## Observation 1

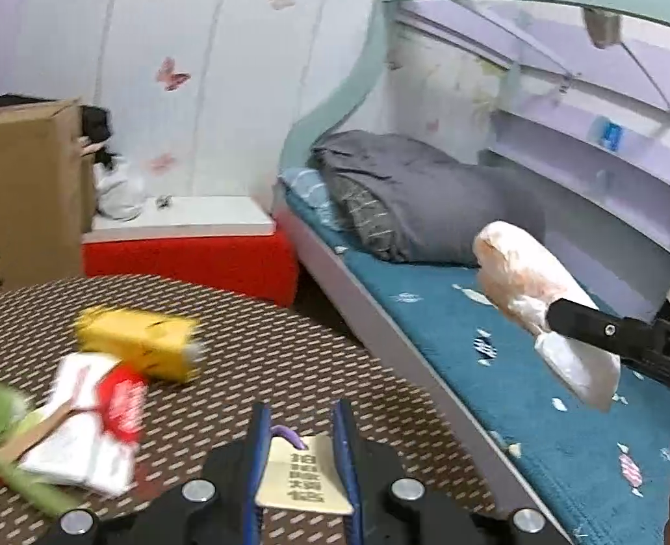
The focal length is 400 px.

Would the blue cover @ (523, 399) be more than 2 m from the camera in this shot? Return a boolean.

false

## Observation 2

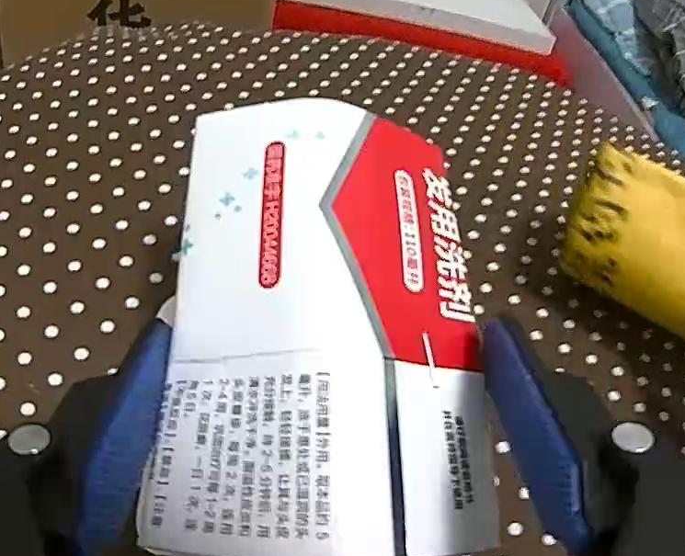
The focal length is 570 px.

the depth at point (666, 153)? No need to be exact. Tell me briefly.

Around 0.3 m.

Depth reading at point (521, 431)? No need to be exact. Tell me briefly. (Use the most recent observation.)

Somewhere near 0.1 m.

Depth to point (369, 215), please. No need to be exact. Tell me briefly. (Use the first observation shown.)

Its depth is about 1.2 m.

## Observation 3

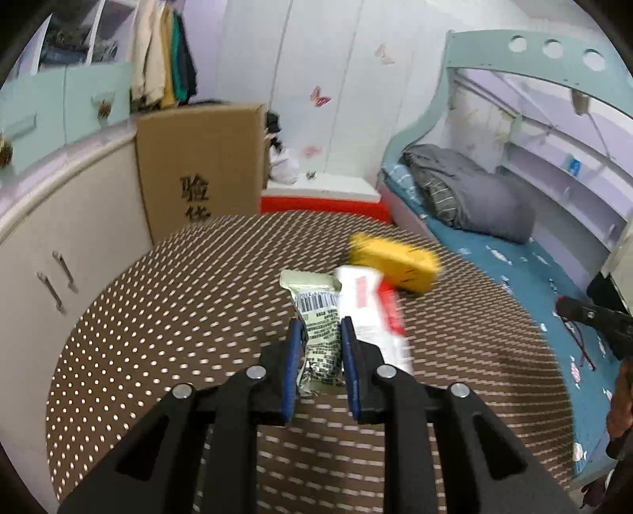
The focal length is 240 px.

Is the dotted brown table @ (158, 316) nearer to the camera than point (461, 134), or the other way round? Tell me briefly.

Pretty sure it's the dotted brown table @ (158, 316).

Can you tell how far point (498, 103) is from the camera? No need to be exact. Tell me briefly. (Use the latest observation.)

1.2 m.

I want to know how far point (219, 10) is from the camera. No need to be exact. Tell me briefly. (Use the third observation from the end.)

I'd estimate 1.2 m.

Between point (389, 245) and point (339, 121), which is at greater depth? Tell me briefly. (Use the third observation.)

Point (339, 121) lies farther out.

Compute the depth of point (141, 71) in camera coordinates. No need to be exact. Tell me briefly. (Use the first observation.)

It's 1.2 m away.

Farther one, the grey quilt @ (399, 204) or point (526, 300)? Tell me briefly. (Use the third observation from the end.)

The grey quilt @ (399, 204) sits farther back.

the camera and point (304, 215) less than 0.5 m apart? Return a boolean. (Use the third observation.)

true

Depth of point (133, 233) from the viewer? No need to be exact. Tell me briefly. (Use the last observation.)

I'd say 0.7 m.

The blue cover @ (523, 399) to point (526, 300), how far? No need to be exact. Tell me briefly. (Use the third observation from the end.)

roughly 0.7 m

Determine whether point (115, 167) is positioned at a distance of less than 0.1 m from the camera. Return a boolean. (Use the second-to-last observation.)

false

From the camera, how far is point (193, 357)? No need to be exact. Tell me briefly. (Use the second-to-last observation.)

About 0.1 m.

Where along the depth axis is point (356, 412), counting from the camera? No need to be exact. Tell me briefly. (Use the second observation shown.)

Approximately 0.1 m.

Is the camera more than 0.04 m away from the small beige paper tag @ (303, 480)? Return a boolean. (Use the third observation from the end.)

true

